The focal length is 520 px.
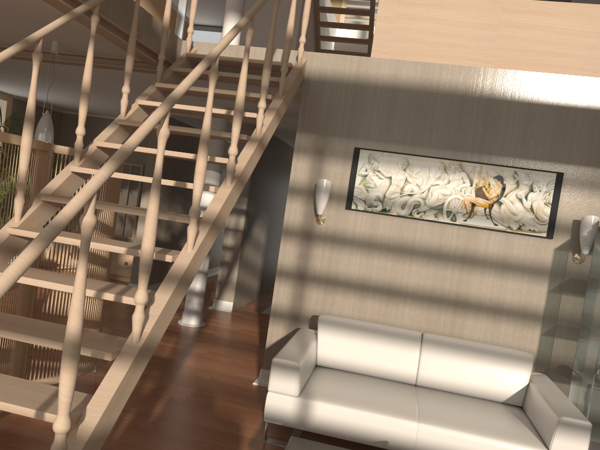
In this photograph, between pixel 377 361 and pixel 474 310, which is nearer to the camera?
pixel 377 361

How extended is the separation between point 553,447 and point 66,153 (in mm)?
3288

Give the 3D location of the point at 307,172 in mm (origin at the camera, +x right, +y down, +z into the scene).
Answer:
(63, -418, 4138)

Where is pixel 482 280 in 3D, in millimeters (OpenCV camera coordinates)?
(1370, 416, 3901)

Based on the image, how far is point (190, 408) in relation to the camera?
141 inches

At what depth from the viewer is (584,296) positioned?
3769mm

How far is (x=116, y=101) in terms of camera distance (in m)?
6.32

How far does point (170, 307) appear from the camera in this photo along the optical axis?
7.36ft

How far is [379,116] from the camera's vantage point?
4028mm

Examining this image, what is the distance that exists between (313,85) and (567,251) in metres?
2.28

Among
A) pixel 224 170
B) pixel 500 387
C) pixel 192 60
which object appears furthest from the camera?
pixel 224 170

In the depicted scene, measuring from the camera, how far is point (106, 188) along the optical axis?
11.8 ft

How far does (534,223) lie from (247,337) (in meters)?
3.11

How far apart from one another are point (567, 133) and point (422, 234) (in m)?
1.26

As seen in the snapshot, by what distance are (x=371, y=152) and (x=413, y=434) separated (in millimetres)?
2067

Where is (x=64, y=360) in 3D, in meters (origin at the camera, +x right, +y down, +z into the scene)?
(-0.73, 0.42, 1.60)

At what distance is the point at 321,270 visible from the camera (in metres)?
4.13

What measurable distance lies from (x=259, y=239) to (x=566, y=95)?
15.1 feet

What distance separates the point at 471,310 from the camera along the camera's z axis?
3920 millimetres

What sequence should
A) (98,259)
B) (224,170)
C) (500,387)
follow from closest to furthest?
(500,387) < (98,259) < (224,170)

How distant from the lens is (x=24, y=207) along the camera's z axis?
2688 mm

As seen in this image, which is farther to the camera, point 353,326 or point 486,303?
point 486,303

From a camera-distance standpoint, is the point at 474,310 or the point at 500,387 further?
the point at 474,310
